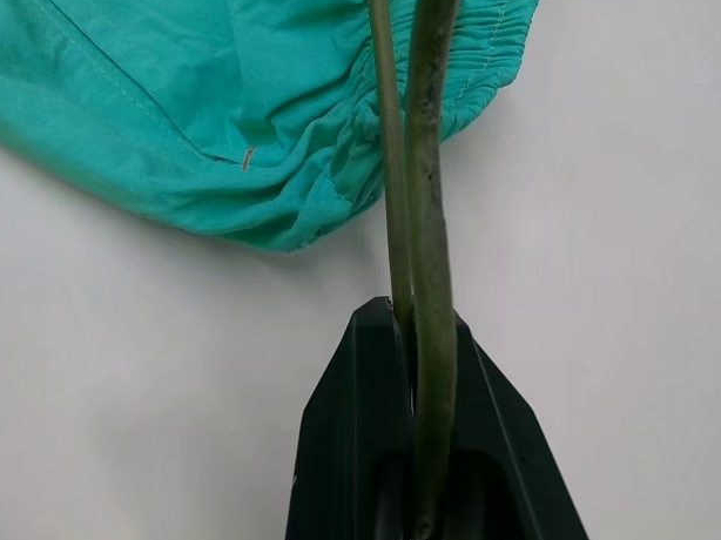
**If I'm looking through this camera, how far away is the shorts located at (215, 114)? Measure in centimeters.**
12.5

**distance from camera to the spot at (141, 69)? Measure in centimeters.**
12.2

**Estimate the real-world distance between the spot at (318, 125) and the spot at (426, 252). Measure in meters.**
0.068

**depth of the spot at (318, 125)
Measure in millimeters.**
116

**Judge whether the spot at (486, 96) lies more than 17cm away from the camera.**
No

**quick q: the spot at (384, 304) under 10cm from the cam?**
Yes

